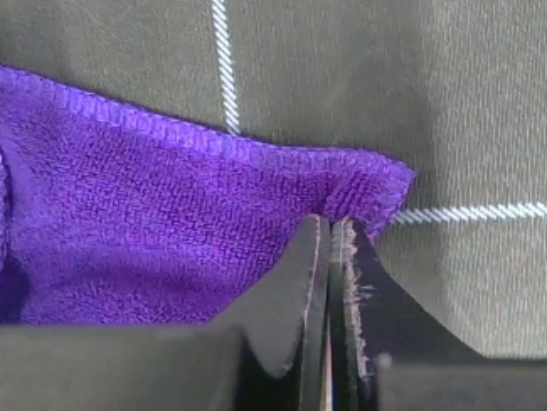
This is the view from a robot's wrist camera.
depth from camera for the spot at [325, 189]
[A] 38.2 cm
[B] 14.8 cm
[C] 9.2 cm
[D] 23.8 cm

B

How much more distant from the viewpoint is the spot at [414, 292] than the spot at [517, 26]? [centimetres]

2.0 cm

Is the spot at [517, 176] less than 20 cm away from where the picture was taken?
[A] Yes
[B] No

A

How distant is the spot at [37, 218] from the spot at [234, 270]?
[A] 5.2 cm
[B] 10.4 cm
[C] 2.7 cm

A

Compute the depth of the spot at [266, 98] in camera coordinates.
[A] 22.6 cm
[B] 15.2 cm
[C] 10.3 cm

B

